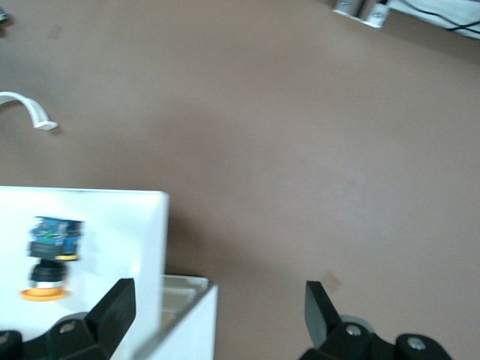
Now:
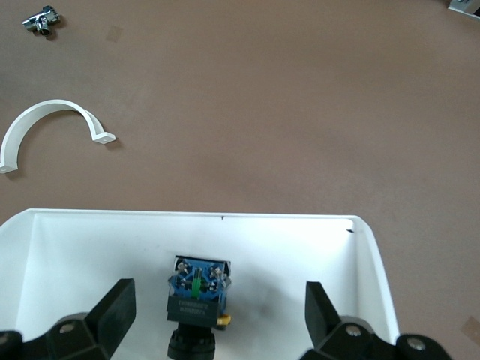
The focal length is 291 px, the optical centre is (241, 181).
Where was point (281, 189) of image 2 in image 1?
[187, 168]
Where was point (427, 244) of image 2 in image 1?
[300, 214]
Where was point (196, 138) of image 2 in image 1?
[122, 125]
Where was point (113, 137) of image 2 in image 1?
[55, 124]
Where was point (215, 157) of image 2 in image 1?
[136, 141]
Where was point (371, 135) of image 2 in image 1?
[262, 122]
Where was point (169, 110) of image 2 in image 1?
[100, 101]
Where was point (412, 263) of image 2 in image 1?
[287, 229]
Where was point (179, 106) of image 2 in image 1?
[108, 97]
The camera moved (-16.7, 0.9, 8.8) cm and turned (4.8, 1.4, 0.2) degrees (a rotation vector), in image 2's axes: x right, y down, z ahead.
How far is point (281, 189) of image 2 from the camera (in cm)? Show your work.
Same point in image 1: (187, 168)
Lens distortion: small
Without the rotation = (187, 168) rotated by (-4.8, -1.4, -0.2) degrees = (180, 193)
Parallax in x = 180 - 281 = -101 px
Pixels from centre = 180 - 241 = -61 px
Depth = (focal length * move right - pixels from centre * move ahead) / parallax = (291 * (-16.7) - (-61) * 8.8) / (-101) = (-4859.7 - (-536.8)) / (-101) = -4322.9 / (-101) = 42.8 cm
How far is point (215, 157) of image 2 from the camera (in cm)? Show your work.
Same point in image 1: (136, 141)
Lens distortion: small
Without the rotation = (136, 141) rotated by (-4.8, -1.4, -0.2) degrees = (129, 166)
Parallax in x = 129 - 215 = -86 px
Pixels from centre = 129 - 241 = -112 px
Depth = (focal length * move right - pixels from centre * move ahead) / parallax = (291 * (-16.7) - (-112) * 8.8) / (-86) = (-4859.7 - (-985.6)) / (-86) = -3874.1 / (-86) = 45.0 cm
